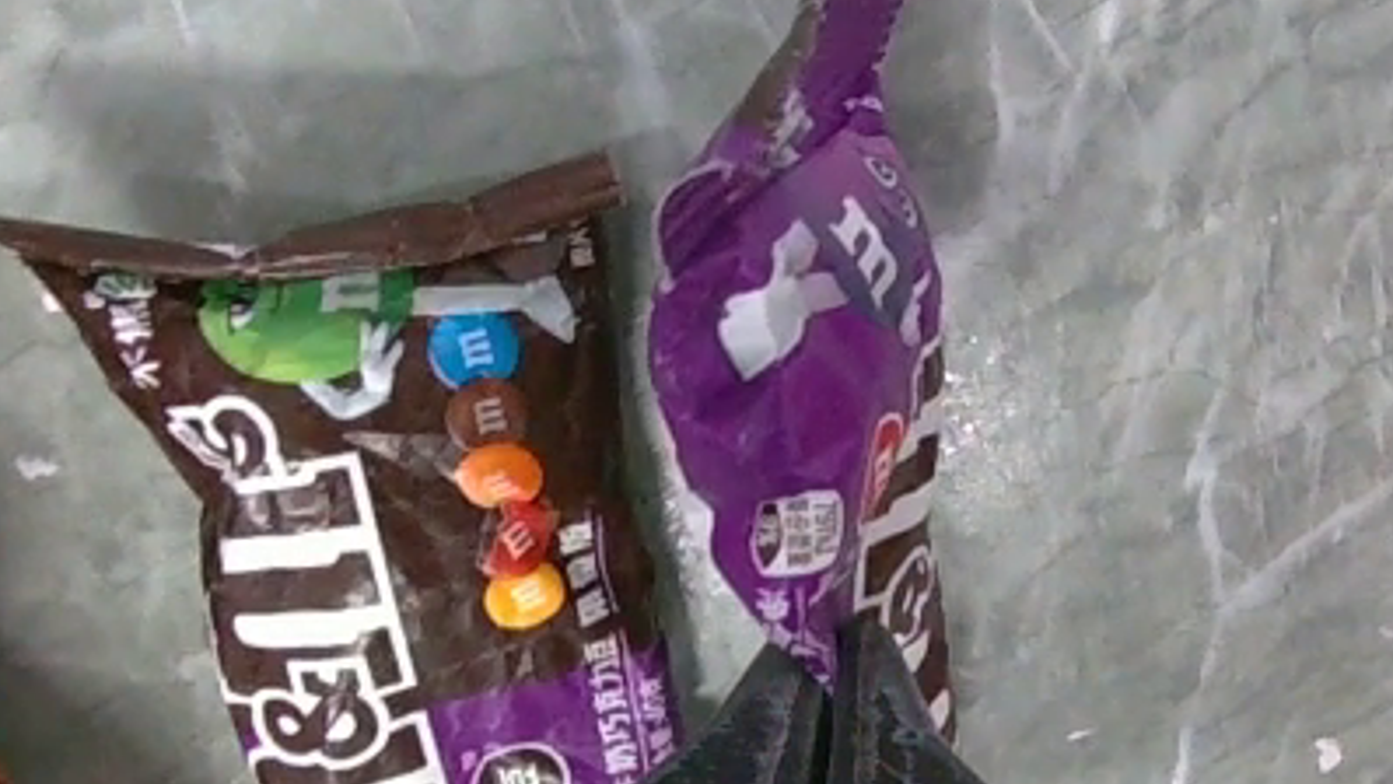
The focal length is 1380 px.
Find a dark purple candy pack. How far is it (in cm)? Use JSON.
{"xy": [799, 299], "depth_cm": 11.0}
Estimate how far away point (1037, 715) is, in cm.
19.9
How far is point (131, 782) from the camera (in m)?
0.190
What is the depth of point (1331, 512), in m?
0.186
